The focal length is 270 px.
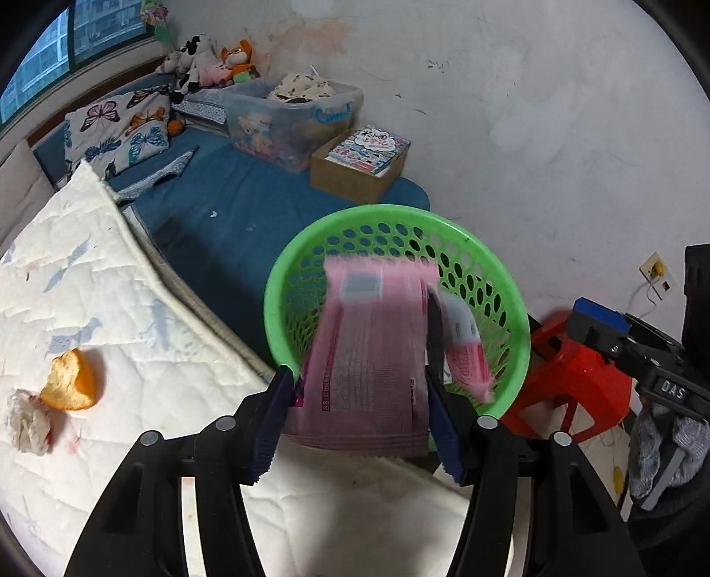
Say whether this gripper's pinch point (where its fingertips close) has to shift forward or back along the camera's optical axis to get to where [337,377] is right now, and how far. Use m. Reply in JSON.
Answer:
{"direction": "back", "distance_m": 0.024}

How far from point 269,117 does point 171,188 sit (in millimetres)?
392

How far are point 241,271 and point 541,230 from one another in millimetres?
847

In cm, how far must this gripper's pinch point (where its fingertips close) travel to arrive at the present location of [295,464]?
6.8

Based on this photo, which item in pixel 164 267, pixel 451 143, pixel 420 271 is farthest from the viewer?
pixel 451 143

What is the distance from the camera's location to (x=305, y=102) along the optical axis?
62.7cm

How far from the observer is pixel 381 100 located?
2.292 ft

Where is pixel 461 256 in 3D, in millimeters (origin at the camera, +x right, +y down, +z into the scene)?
(137, -58, 326)

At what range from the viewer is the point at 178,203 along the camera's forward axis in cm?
65.7

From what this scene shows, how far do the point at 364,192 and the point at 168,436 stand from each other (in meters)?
0.70

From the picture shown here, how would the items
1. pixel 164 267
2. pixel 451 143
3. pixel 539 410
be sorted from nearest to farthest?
pixel 164 267
pixel 451 143
pixel 539 410

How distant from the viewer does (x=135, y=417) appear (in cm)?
12.7

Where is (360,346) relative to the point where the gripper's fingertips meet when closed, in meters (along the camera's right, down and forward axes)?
(0.003, -0.016, -0.017)

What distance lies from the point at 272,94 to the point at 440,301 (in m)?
0.87

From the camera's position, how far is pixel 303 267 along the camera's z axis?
284 mm

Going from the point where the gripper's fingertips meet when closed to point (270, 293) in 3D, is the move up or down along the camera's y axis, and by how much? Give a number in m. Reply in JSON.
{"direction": "up", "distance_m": 0.043}

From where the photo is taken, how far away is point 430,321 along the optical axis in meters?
0.13

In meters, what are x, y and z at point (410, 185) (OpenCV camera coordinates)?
(0.184, -0.378, 0.818)

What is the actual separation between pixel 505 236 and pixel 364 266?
819 mm

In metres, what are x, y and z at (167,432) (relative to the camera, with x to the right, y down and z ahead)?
(-0.118, 0.082, 0.129)

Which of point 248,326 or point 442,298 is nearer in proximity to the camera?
point 442,298

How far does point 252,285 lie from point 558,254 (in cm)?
88.5

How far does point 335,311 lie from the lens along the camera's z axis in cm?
13.0

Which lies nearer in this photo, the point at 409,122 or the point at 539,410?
the point at 409,122

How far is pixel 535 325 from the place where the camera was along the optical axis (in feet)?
2.94

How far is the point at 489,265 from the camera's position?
0.30m
